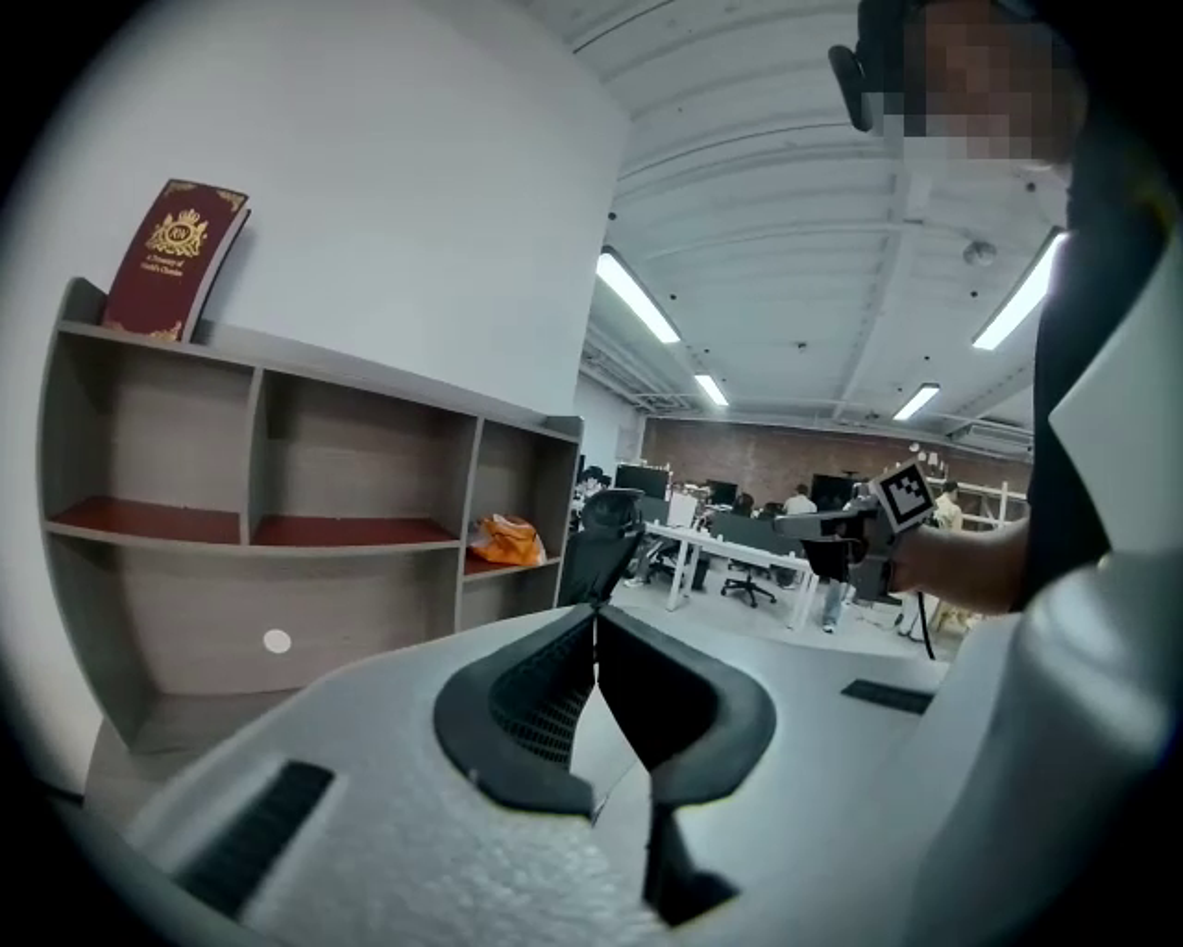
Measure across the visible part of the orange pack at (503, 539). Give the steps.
Physical size ~ 13.5 cm
Opposite edges: (477, 536), (543, 546)
Size in the image = sqrt((543 - 477)**2 + (546 - 536)**2) = 67 px
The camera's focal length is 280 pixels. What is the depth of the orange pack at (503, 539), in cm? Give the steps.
Depth = focal length * physical size / size in the image = 280 * 13.5 / 67 = 56.4 cm
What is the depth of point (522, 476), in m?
0.685
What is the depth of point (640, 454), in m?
5.252
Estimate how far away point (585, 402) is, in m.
4.332
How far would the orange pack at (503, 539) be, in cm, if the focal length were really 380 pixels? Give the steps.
Depth = focal length * physical size / size in the image = 380 * 13.5 / 67 = 76.6 cm
